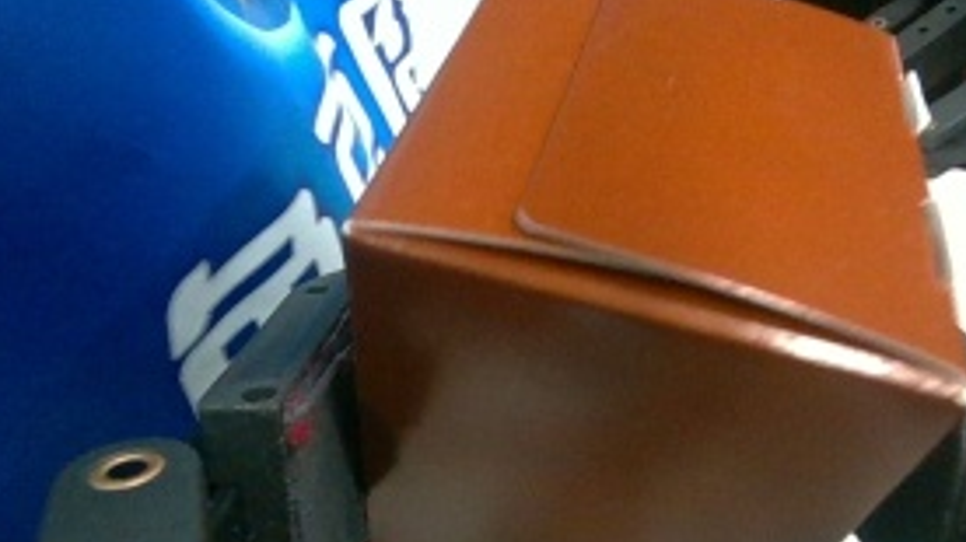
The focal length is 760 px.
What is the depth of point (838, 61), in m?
0.085
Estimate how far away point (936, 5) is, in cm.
23.7
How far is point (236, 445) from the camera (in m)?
0.071
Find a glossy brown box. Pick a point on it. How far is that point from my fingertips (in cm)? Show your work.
Where the fingertips would meet: pixel (589, 351), depth ≈ 11.4 cm
Glossy brown box: pixel (663, 354), depth ≈ 6.3 cm
Forward = object depth − fingertip depth = 6.3 − 11.4 = -5.1 cm
Right of the fingertips ≈ 0.2 cm
Down from the fingertips ≈ -0.3 cm
Total distance = √(forward² + right² + down²) = √((-5.1)² + 0.2² + (-0.3)²) = 5.1 cm
